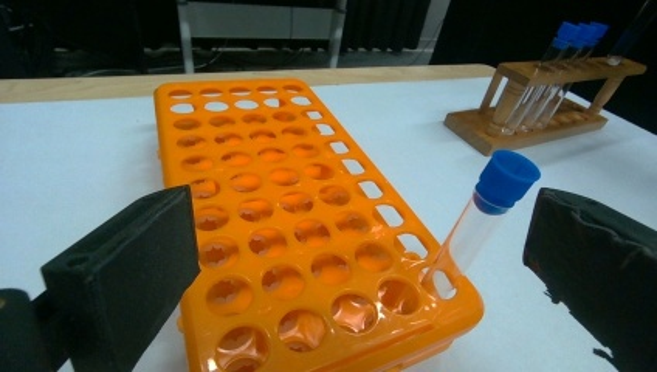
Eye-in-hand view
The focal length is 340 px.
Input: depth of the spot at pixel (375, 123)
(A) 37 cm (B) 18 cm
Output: A
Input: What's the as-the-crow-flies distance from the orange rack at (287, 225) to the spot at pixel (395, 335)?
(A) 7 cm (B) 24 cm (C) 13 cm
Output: A
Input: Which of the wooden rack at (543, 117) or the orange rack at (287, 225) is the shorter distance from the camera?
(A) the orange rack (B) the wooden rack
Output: A
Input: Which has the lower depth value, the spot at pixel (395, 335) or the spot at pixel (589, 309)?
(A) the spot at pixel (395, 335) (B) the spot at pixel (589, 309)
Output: B
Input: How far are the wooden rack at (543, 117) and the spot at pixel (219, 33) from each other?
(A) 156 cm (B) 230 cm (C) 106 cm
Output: A
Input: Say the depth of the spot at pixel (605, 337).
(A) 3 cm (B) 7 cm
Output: B
